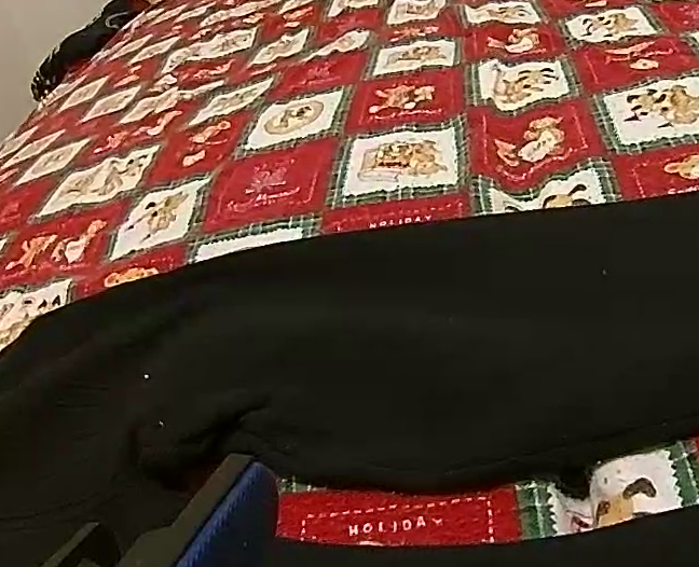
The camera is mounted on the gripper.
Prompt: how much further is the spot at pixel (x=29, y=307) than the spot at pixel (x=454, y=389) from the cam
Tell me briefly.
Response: Depth difference is 7.4 inches.

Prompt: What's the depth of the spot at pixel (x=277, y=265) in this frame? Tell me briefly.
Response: It's 14.5 inches away.

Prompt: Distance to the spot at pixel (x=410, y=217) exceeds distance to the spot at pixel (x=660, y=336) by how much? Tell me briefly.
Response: Around 5.8 inches deeper.

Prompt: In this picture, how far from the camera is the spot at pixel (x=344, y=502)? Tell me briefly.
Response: Depth: 9.5 inches.

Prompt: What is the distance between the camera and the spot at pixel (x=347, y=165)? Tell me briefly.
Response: About 17.2 inches.

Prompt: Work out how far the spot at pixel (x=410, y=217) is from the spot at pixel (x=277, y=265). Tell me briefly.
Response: Roughly 3.1 inches in a straight line.

